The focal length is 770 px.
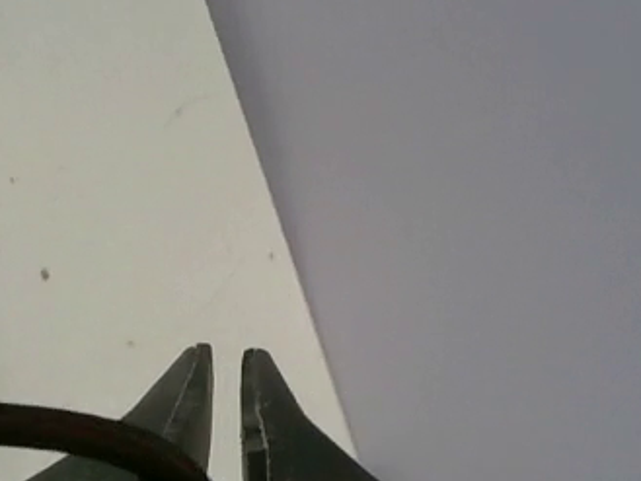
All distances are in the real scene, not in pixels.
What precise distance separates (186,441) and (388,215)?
457 mm

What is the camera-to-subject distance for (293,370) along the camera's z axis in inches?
23.08

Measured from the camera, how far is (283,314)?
0.586 m

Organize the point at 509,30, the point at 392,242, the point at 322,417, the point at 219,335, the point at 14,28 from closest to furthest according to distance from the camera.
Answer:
the point at 14,28, the point at 509,30, the point at 219,335, the point at 392,242, the point at 322,417

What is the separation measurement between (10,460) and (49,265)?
10.9 centimetres

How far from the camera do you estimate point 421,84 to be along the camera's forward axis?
20.31 inches

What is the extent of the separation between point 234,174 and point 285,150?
50mm

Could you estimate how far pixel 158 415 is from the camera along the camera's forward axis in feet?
0.342

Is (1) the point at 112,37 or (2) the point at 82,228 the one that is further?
(1) the point at 112,37

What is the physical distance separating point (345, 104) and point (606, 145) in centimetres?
17.6

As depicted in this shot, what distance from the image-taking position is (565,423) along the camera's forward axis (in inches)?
21.47

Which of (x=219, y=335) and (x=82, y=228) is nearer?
(x=82, y=228)

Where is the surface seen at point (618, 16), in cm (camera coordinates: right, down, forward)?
(16.4, -12.3, 44.1)

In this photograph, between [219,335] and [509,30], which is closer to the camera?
[509,30]

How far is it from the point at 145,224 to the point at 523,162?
0.244 meters

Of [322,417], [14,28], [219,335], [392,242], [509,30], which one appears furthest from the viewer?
[322,417]

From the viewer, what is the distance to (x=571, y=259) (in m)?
0.504

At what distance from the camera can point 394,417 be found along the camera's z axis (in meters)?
0.625

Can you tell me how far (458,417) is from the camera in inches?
23.30

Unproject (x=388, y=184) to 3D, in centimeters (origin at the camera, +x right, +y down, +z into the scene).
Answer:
(4.7, -4.0, 55.3)

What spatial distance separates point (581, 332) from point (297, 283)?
213 millimetres

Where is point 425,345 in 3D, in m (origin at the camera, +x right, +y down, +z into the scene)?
(0.079, 0.080, 0.585)

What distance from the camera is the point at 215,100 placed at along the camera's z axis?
0.556 meters
